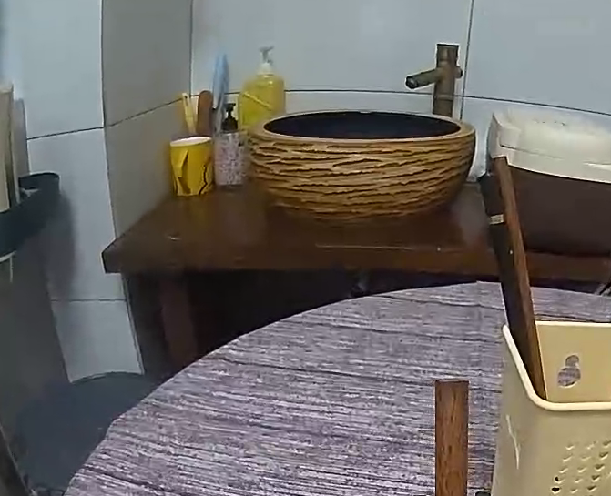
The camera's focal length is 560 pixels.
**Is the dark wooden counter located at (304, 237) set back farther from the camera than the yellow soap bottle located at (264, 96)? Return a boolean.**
False

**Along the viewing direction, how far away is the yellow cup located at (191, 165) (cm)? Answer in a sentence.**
The estimated depth of the yellow cup located at (191, 165) from the camera is 108 cm.

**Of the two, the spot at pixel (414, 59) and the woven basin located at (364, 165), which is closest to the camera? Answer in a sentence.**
Weighing the spot at pixel (414, 59) against the woven basin located at (364, 165) for camera distance, the nearer is the woven basin located at (364, 165).

